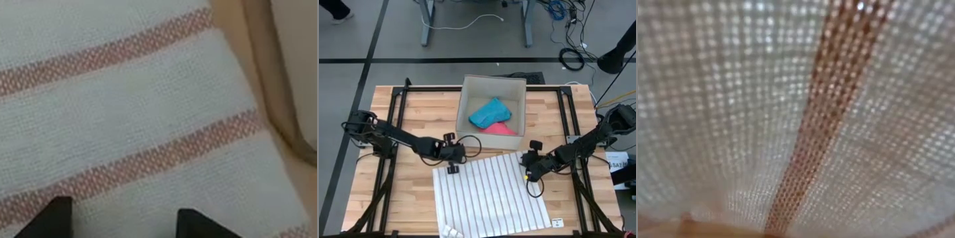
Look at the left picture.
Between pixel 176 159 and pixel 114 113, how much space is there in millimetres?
20

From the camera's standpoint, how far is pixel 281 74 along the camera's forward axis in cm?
14.0

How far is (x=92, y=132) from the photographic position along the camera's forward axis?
0.113 meters

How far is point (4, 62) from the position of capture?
113 millimetres

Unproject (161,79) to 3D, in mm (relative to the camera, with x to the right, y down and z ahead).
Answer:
(0, -11, 126)

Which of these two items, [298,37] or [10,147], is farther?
[298,37]

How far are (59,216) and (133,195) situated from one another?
2.4cm

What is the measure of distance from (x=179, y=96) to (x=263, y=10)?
4.3 cm

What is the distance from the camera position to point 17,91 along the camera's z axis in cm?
11.1

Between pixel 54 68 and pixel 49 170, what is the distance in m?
0.028

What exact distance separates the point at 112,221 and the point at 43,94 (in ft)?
0.121

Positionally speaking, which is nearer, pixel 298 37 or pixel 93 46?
pixel 93 46

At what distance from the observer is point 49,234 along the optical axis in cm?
8.1

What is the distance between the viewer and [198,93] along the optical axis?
5.04 inches

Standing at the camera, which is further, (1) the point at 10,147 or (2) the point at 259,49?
(2) the point at 259,49

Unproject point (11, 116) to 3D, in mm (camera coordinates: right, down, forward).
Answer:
(-37, -1, 108)

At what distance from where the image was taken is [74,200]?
4.16 inches

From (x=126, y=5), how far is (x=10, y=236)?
7.2 centimetres

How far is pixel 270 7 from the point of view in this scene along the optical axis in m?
0.148

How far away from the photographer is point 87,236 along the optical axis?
10.4 centimetres

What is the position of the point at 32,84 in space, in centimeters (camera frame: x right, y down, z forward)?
(-3.3, -0.9, 11.3)
